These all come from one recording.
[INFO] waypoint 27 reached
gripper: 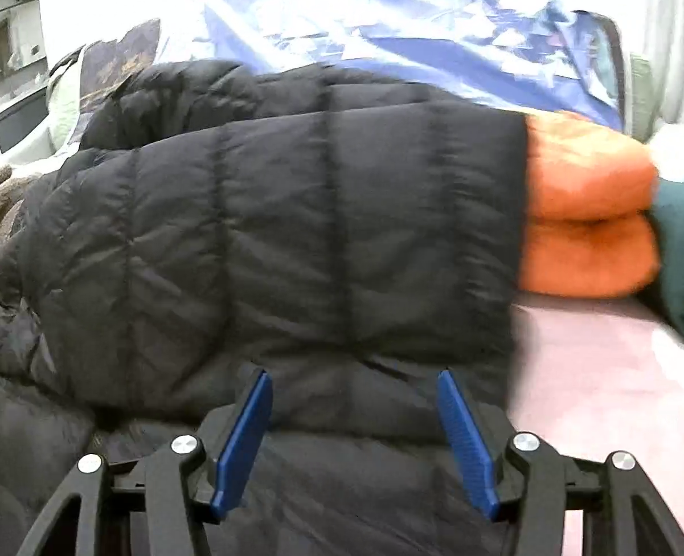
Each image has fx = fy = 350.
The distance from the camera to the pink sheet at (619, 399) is 16.3 centimeters.
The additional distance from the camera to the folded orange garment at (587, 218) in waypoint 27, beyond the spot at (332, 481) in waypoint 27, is 9.0 centimeters.
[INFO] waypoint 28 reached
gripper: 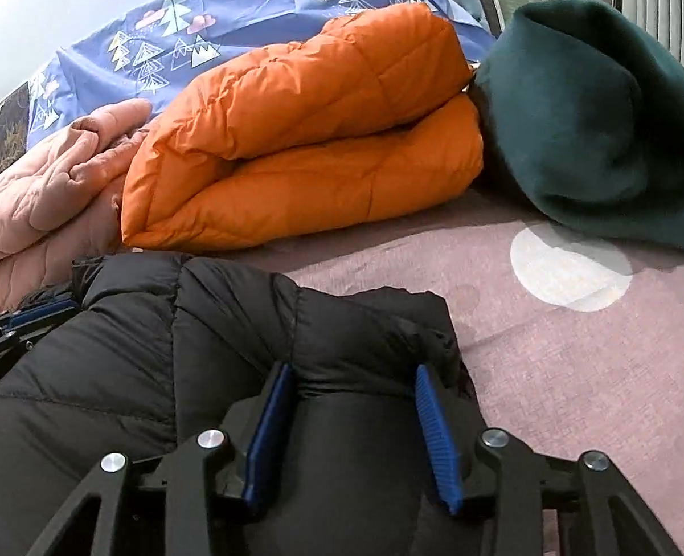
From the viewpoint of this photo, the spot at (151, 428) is 9.8 centimeters away.
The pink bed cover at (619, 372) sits 9.9 centimeters from the camera.
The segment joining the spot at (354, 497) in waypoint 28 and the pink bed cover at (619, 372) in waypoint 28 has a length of 10.6 centimeters.
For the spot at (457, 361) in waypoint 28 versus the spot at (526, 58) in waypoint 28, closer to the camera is the spot at (457, 361) in waypoint 28.
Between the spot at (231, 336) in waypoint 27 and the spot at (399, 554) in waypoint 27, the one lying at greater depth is the spot at (231, 336) in waypoint 27.
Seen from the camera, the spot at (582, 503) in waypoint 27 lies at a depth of 5.5 centimeters.
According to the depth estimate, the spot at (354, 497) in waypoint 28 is 7.6 centimeters from the camera.
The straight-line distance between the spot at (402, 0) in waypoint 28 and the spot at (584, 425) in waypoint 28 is 104.7 centimeters.
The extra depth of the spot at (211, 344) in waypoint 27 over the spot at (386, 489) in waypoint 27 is 3.6 centimeters.
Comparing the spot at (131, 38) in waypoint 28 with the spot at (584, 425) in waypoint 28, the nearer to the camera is the spot at (584, 425) in waypoint 28.
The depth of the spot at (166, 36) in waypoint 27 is 89.5 centimeters.
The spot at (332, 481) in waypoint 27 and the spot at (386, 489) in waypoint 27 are 2.4 centimeters apart.
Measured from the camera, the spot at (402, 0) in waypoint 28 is 74.2 centimeters away.
